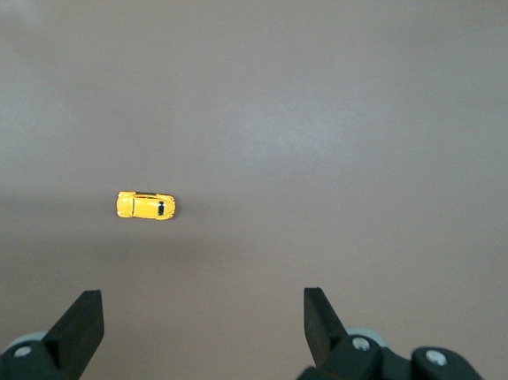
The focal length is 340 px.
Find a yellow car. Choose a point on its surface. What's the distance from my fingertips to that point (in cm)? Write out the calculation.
Where the fingertips would meet: at (204, 293), depth: about 16.4 cm
Yellow car: at (133, 203), depth: about 60.3 cm
Forward = object depth - fingertip depth = 60.3 - 16.4 = 43.9 cm
Right of the fingertips: about -15.4 cm
Down from the fingertips: about 0.1 cm
Straight-line distance = sqrt(forward^2 + right^2 + down^2) = sqrt(43.9^2 + (-15.4)^2 + 0.1^2) = 46.5 cm
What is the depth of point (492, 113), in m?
0.617
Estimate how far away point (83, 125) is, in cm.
63.8
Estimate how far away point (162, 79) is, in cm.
63.2
